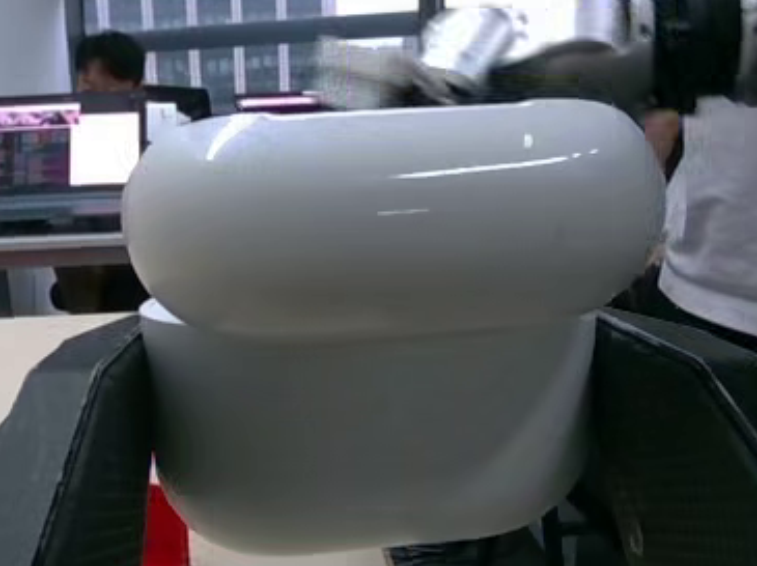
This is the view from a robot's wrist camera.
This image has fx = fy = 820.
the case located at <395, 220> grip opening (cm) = 5
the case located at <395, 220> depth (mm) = 76
